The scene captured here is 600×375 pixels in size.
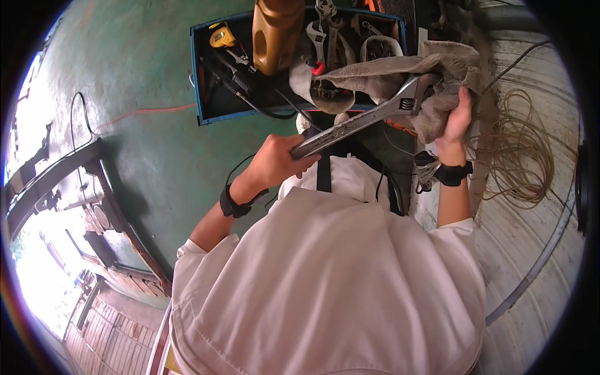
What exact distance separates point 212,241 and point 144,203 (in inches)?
74.53

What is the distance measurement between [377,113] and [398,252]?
0.231 metres

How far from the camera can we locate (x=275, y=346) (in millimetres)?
137

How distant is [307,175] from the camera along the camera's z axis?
454mm

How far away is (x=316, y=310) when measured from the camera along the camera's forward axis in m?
0.171

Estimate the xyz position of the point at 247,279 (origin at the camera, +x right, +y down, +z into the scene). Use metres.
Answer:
(-0.055, 0.100, 0.192)

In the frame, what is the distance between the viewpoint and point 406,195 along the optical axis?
1.533 meters

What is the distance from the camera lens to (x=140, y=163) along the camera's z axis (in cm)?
130.5

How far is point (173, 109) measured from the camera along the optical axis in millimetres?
1118

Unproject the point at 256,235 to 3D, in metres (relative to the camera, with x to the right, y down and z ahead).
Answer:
(-0.053, 0.060, 0.245)

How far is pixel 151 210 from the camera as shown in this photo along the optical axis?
1.565 metres

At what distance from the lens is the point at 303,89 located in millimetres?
473

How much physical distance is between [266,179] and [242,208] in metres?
0.069

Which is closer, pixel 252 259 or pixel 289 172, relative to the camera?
pixel 252 259

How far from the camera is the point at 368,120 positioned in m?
0.244

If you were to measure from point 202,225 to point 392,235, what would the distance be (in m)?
0.358

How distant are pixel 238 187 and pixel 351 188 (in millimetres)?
231

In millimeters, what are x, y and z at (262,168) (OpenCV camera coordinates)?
(-52, -32, 282)

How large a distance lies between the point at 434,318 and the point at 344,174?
347 millimetres
